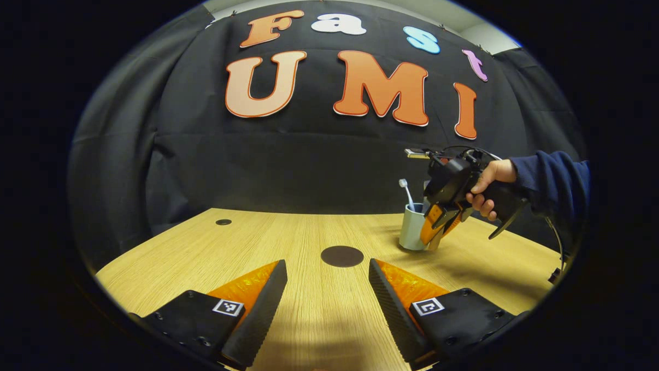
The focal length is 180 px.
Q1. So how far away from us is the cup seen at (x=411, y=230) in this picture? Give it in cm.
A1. The cup seen at (x=411, y=230) sits about 36.3 centimetres away.

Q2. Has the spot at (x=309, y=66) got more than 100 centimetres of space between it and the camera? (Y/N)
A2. N.

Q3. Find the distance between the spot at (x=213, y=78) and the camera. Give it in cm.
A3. About 46.6 centimetres.

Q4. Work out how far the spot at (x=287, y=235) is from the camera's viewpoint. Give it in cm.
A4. Somewhere near 46.2 centimetres.

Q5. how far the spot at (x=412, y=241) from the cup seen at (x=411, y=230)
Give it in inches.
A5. Best guess: 1.3 inches.

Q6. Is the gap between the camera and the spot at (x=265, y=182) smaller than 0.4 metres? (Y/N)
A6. N.

